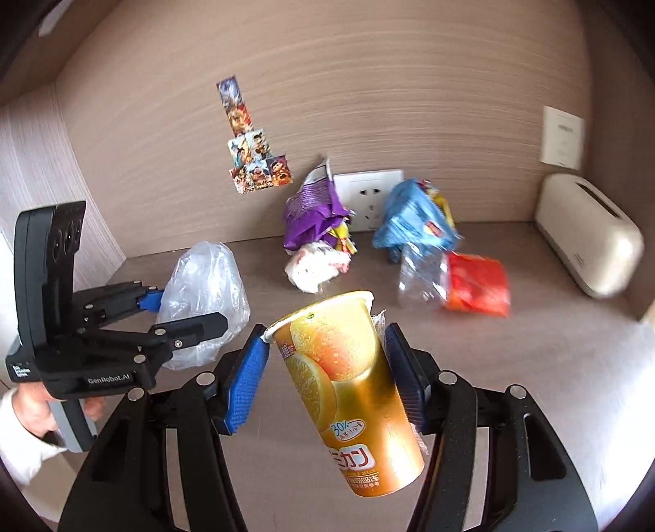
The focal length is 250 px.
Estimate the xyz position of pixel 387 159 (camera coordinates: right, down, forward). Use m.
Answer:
(0.074, -0.133, 0.281)

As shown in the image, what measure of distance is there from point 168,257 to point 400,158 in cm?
39.5

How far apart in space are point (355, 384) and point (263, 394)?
0.13m

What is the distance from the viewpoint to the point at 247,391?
80 mm

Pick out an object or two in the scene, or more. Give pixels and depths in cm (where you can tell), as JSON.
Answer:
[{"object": "white crumpled wrapper", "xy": [315, 268], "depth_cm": 25.3}, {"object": "wall socket", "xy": [369, 192], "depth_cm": 30.6}, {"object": "blue bag", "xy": [414, 217], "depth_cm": 23.8}, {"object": "purple snack bag", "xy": [313, 213], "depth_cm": 26.4}, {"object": "desk", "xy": [532, 368]}, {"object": "red packet", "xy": [459, 282], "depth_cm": 18.6}]

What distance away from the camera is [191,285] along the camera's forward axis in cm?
16.1

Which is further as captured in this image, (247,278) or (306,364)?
(247,278)

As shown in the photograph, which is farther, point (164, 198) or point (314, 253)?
point (164, 198)

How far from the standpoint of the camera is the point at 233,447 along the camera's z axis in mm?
146

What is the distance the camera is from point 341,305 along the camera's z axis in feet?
0.31

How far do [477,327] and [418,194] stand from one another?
0.14m

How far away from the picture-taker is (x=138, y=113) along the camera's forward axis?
24.1 centimetres

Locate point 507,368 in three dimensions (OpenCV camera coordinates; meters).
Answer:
(0.146, 0.081, 0.152)

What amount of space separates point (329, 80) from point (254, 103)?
0.09 meters

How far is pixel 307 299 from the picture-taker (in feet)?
0.81

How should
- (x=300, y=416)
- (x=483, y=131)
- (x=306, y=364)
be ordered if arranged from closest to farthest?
(x=306, y=364) < (x=300, y=416) < (x=483, y=131)

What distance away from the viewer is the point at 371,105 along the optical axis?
237 mm

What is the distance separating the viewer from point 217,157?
11.70 inches
